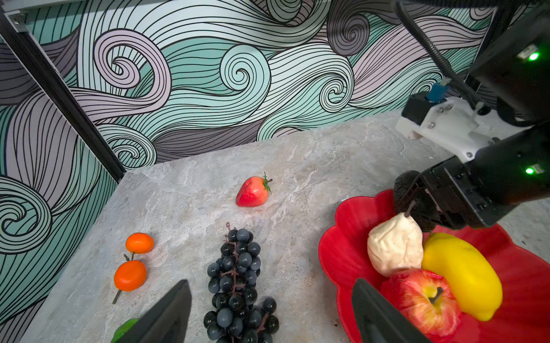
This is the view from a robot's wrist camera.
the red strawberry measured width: 0.06 m.
